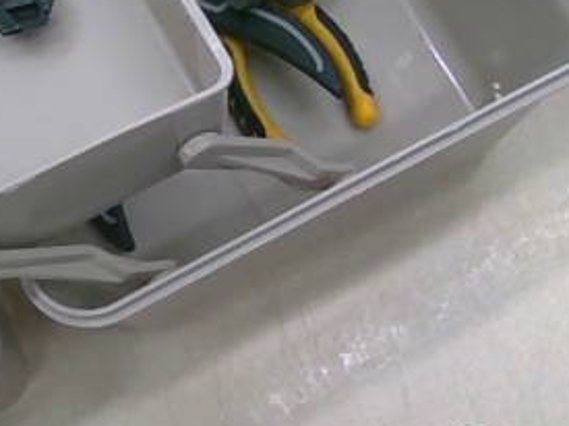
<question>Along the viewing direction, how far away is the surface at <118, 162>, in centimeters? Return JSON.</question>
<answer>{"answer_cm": 23.7}</answer>
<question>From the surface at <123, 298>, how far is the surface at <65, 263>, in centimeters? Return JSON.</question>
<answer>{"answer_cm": 2.0}</answer>
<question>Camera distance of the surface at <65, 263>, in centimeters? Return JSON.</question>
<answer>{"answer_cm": 26.3}</answer>
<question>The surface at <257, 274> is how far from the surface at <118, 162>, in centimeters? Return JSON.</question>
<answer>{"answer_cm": 15.5}</answer>
